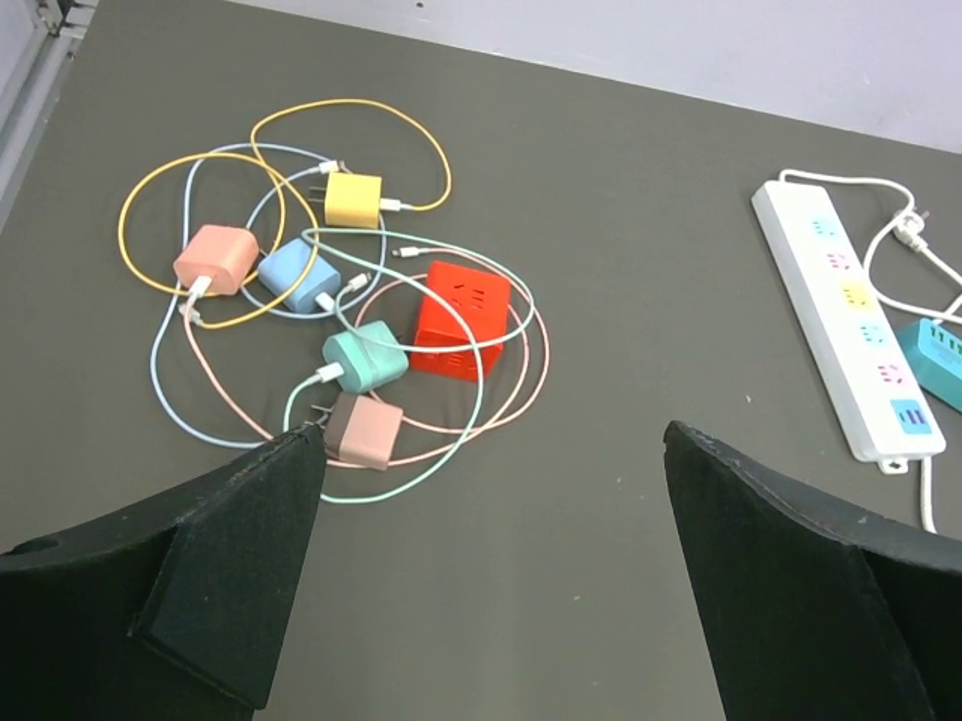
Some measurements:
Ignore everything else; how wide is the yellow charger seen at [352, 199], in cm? ~4.5 centimetres
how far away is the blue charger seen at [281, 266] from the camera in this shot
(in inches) ~16.6 inches
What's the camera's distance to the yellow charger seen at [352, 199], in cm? ~46.7 centimetres
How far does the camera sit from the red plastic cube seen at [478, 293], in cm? ~41.7 centimetres
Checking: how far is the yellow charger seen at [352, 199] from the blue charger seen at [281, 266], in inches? ~3.4 inches
